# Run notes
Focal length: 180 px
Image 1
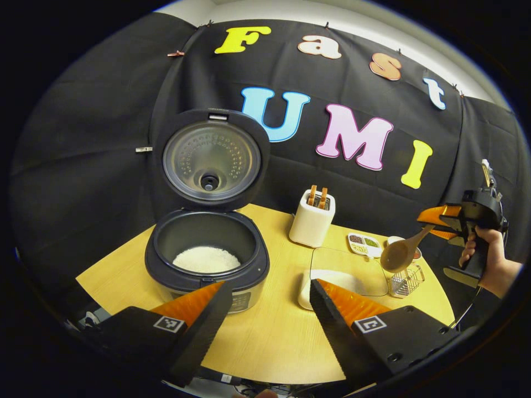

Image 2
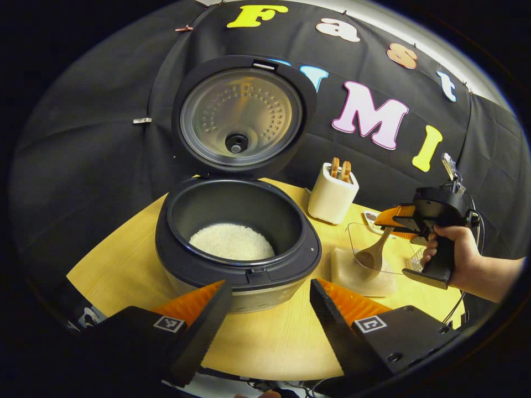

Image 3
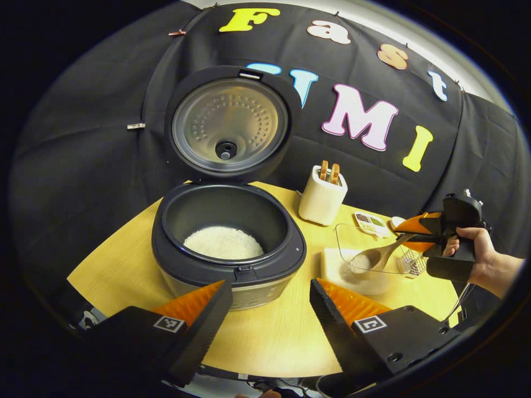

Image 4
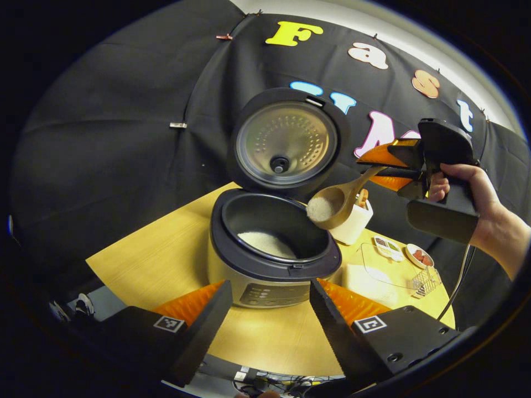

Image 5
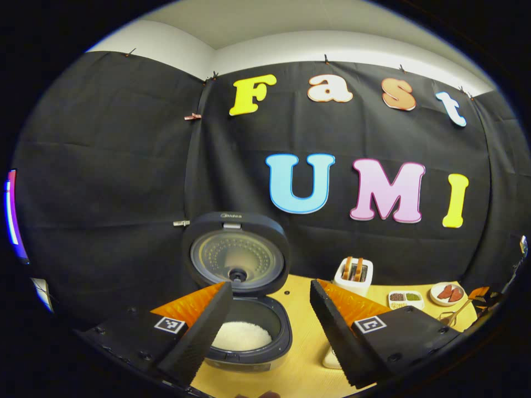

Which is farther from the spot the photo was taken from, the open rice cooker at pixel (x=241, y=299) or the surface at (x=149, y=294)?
The surface at (x=149, y=294) is deeper.
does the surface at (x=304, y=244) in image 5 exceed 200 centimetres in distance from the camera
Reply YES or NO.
NO
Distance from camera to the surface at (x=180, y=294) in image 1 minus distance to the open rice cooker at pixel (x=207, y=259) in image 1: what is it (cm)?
Around -18.0 centimetres, I think.
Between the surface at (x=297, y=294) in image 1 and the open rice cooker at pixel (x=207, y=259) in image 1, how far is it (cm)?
Looks like 24.7 centimetres.
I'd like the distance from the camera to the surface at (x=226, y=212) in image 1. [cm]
Roughly 42.5 centimetres.
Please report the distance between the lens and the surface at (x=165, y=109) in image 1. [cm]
Its depth is about 76.2 centimetres.
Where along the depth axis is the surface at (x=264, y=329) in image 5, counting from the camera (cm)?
34.5 centimetres.
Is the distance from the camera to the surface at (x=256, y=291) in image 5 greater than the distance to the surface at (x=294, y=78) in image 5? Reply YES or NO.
NO
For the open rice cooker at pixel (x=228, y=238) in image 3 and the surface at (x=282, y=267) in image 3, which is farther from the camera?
I'd go with the open rice cooker at pixel (x=228, y=238) in image 3.
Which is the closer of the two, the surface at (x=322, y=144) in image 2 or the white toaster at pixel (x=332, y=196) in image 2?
Going with the white toaster at pixel (x=332, y=196) in image 2.
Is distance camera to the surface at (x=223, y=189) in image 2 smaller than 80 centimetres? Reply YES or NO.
YES
